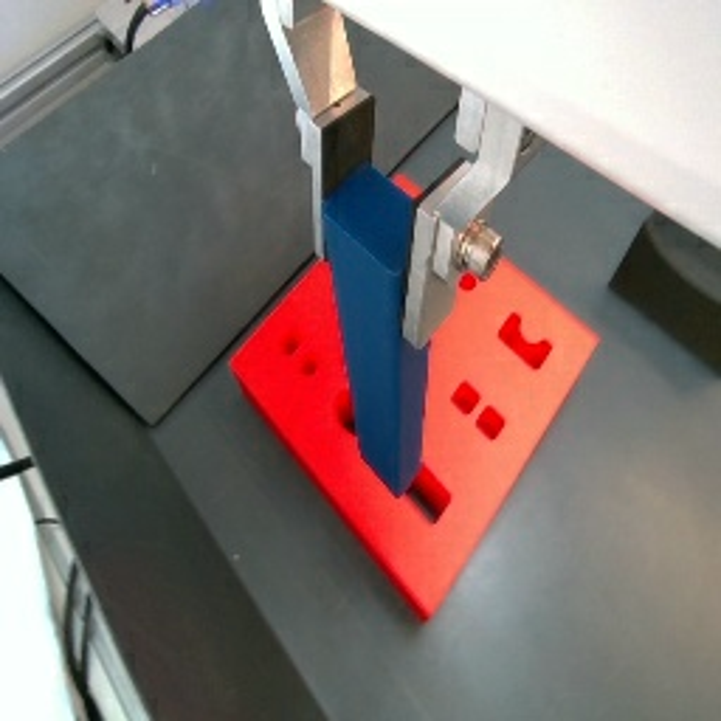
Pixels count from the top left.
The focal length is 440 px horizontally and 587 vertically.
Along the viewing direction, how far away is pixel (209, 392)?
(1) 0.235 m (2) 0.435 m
(2) 0.435 m
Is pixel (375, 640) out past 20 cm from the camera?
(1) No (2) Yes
(2) Yes
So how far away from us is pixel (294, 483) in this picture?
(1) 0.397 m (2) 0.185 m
(1) 0.397 m
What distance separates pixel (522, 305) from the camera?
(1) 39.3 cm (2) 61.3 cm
(1) 39.3 cm
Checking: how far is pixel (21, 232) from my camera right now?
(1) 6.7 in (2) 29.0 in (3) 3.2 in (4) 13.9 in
(4) 13.9 in
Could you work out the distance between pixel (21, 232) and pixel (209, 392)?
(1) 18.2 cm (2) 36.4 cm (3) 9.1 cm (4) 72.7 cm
(1) 18.2 cm
